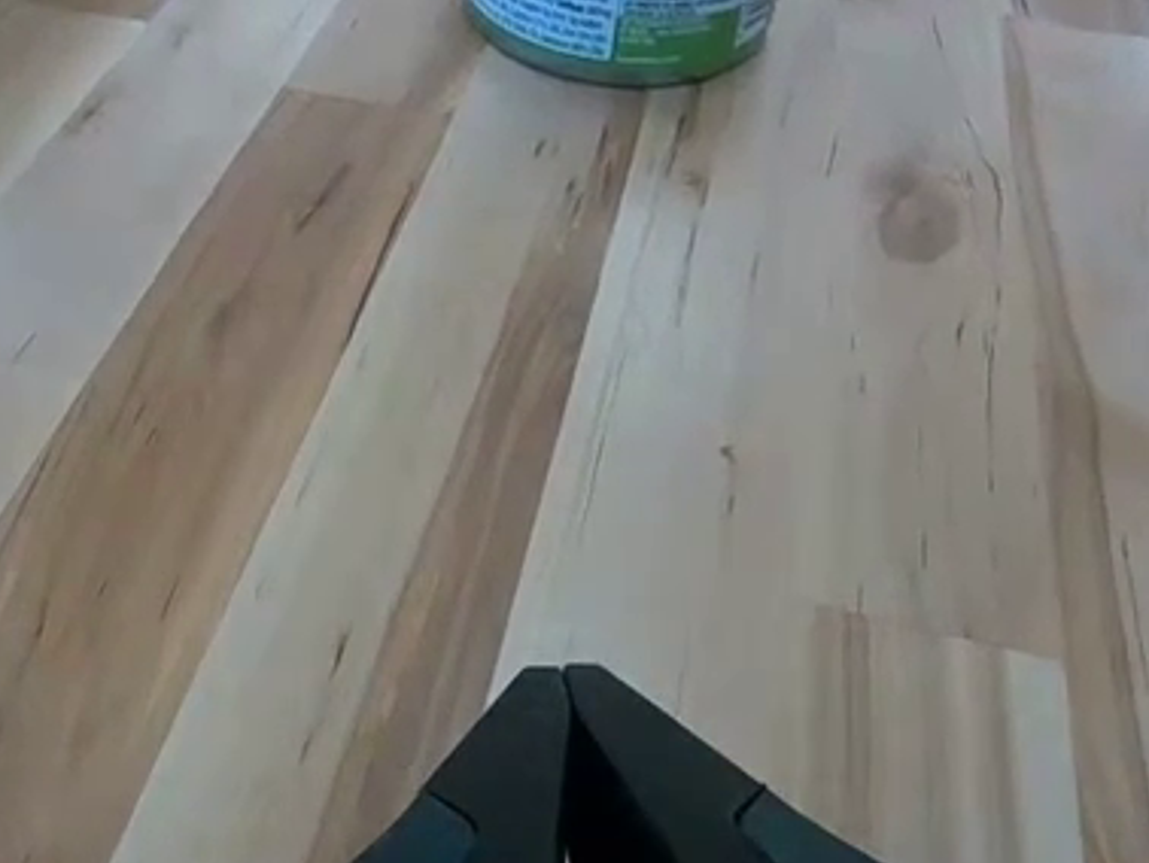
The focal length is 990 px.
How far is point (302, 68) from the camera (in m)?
0.245
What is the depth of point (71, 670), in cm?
15.1
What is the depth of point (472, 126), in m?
0.233
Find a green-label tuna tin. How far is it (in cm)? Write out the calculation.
Location: (606, 34)
Edges: (490, 36), (764, 36)
Size in pixels = 764 - 490 = 274 px
True size ≈ 6.9 cm
Distance from the camera = focal length · true size / size in pixels = 990 · 6.9 / 274 = 24.9 cm
